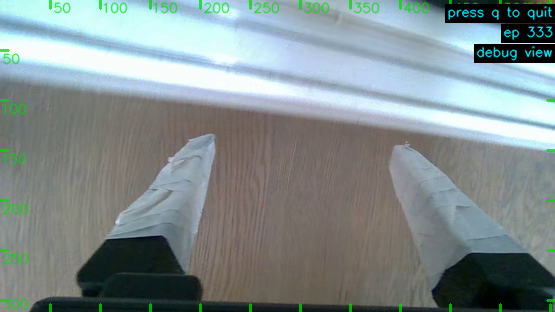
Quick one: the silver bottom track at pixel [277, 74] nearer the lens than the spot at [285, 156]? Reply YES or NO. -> YES.
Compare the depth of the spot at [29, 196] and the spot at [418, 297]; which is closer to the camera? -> The spot at [29, 196].
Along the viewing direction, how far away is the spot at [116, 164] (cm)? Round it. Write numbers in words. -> Twenty-nine centimetres.
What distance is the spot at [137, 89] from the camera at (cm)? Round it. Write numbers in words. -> Twenty-seven centimetres.
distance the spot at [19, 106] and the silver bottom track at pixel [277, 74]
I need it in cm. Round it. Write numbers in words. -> Twenty-four centimetres.
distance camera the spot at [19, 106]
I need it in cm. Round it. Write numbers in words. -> Twenty-six centimetres.
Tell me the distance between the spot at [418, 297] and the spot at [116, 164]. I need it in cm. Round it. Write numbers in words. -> Fifty centimetres.
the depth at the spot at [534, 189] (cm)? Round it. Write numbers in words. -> Fifty-four centimetres.
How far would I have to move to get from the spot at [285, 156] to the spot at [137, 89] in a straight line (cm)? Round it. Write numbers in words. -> Eighteen centimetres.
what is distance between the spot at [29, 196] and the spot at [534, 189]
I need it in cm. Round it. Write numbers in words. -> Seventy-nine centimetres.
